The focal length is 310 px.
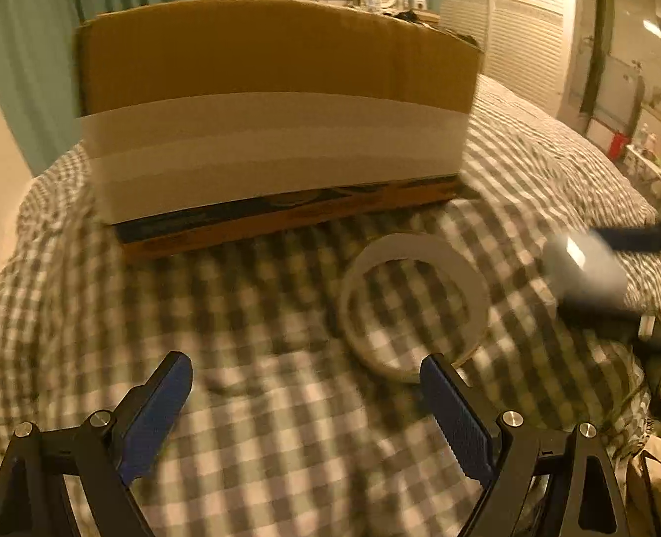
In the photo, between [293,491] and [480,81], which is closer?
[293,491]

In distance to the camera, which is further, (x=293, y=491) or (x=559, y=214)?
(x=559, y=214)

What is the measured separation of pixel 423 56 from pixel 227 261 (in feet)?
0.516

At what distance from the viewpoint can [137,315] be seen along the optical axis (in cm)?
13.5

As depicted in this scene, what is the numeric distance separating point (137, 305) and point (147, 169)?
75mm

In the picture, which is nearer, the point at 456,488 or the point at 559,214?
the point at 456,488

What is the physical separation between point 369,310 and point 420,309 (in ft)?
0.103

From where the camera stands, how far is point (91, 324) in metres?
0.128

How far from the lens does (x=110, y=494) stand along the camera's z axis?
0.038 m

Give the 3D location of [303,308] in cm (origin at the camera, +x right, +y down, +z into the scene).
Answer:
(-1.5, 2.3, 17.2)

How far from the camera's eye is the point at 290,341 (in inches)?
6.28

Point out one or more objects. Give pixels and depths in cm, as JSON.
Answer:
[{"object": "cardboard box", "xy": [278, 115], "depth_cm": 11.5}, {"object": "grey-and-white checked cover", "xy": [267, 428], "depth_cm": 12.5}]

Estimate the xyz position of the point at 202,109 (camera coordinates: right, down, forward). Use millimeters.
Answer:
(-49, -62, 100)

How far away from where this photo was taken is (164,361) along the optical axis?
3.68 inches

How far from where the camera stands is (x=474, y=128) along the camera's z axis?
0.808ft

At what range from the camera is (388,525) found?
0.101 metres

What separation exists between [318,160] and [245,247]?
0.071 m

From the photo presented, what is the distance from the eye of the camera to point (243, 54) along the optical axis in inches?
3.66
